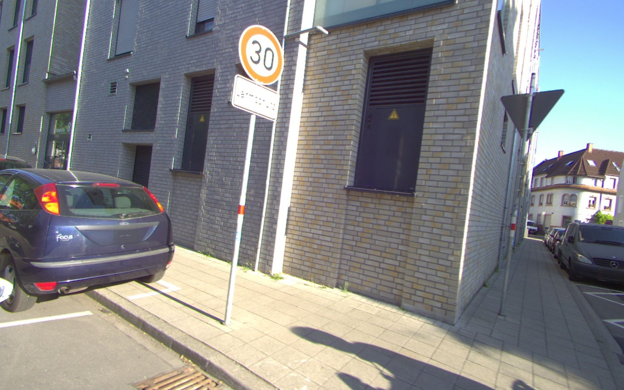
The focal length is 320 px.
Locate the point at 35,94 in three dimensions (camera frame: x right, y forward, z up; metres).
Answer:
(-11.42, 13.18, 4.33)

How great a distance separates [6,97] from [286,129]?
17573mm

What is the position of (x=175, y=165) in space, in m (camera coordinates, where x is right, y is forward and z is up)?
(-3.30, 7.65, 0.88)

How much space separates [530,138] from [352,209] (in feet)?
9.68

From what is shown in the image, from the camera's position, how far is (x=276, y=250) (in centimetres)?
578

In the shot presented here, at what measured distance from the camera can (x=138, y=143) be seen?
27.9 feet

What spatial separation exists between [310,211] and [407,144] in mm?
1980

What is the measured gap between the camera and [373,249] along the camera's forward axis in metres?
5.12

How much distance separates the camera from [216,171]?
6.75 metres

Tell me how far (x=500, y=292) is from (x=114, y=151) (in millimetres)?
10404

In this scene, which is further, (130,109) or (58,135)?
(58,135)

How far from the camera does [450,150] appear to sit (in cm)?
452

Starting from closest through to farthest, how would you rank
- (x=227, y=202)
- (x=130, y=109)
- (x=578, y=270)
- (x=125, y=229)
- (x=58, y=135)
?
1. (x=125, y=229)
2. (x=227, y=202)
3. (x=130, y=109)
4. (x=578, y=270)
5. (x=58, y=135)

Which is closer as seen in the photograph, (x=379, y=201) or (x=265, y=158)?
(x=379, y=201)

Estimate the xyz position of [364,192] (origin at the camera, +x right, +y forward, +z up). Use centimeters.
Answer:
(82, 522, 17)

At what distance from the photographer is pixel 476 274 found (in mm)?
5675

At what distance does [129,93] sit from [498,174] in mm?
9818

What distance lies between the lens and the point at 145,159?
30.1 feet

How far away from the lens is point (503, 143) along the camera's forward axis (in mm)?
7881

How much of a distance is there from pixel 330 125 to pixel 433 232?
2460mm

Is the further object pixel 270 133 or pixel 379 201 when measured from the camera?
pixel 270 133

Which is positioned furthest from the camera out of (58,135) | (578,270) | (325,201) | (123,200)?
(58,135)

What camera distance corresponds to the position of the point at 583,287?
9.22 meters
